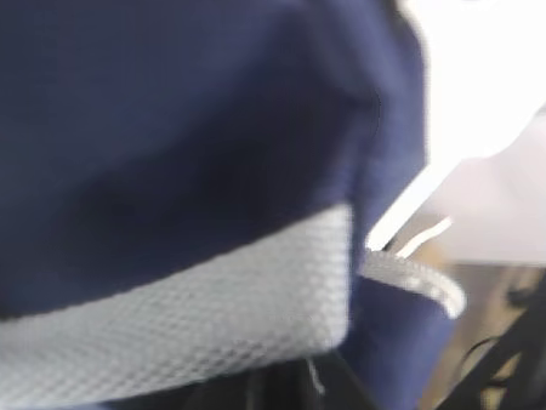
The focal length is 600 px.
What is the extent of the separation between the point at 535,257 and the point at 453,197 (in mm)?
234

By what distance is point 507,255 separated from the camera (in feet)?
4.711

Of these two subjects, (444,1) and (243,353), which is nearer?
(243,353)

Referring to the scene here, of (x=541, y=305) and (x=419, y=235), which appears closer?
(x=541, y=305)

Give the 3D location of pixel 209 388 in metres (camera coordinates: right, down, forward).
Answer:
(-0.009, 0.027, 0.088)

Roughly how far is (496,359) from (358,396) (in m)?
0.549

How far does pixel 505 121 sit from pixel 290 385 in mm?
443

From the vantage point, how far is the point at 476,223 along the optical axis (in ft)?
4.613

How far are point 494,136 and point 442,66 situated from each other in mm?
80

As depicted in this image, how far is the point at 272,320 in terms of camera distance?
9.3 cm

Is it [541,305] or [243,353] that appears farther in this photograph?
[541,305]

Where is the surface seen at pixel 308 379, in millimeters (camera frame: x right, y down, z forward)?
(5, 26, 91)

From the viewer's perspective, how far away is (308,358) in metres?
0.097

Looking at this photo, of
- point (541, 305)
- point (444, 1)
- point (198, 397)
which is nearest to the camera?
point (198, 397)

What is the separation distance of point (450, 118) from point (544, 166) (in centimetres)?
81.6

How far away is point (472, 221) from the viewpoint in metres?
1.407

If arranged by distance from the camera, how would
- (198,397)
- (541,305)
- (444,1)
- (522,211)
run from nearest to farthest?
(198,397) → (444,1) → (541,305) → (522,211)

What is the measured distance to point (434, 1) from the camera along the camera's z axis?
0.435 meters

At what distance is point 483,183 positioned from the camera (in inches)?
50.68

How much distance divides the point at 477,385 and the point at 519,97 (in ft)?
0.923

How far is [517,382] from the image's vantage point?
0.564m

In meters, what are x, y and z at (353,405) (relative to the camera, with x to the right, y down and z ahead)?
(0.011, 0.028, 0.084)

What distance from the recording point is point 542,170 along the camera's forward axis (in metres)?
1.167
